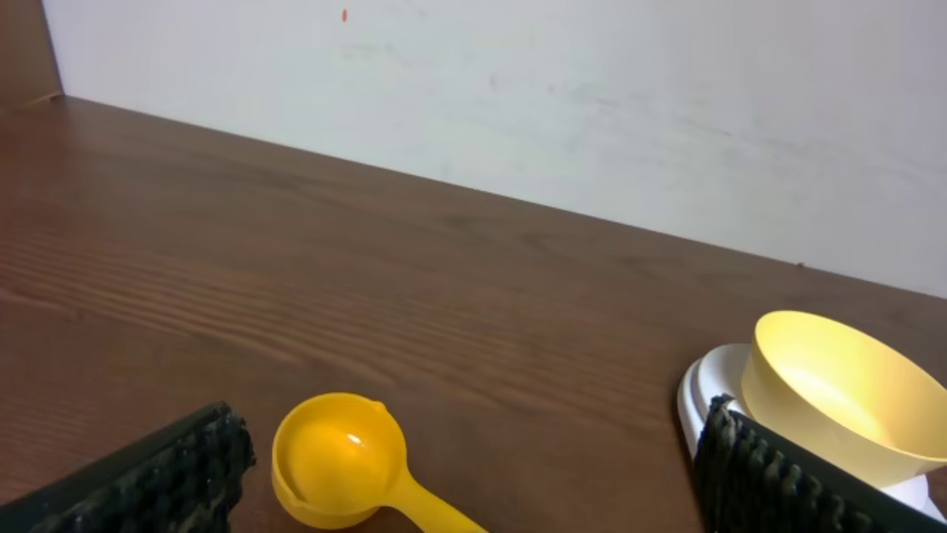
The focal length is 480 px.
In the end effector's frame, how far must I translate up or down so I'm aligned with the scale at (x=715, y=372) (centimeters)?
Down by 14.5 cm
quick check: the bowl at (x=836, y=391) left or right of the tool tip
Right
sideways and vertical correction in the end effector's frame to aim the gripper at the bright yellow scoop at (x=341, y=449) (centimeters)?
Left by 7.4 cm and down by 13.3 cm
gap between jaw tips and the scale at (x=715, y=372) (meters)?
Around 0.301 m
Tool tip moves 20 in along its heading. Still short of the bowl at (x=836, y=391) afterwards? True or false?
False
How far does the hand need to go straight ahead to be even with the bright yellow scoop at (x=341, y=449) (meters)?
Around 0.121 m
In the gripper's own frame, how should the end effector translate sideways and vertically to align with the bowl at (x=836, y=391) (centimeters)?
Right by 24.9 cm and down by 15.0 cm
